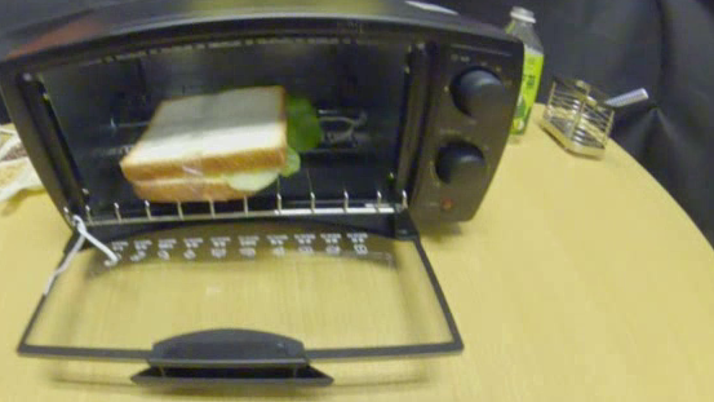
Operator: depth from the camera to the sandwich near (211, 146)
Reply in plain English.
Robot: The depth of the sandwich near (211, 146) is 25.6 centimeters.
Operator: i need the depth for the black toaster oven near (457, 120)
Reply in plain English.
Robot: The black toaster oven near (457, 120) is at a depth of 29.4 centimeters.
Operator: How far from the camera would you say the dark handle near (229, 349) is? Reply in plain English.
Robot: Relative to the camera, the dark handle near (229, 349) sits at a depth of 20.1 centimeters.
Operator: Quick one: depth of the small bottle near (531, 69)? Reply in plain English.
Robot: The small bottle near (531, 69) sits 46.5 centimeters from the camera.
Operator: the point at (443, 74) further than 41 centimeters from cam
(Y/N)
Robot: N
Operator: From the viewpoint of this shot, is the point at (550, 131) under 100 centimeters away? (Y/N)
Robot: Y
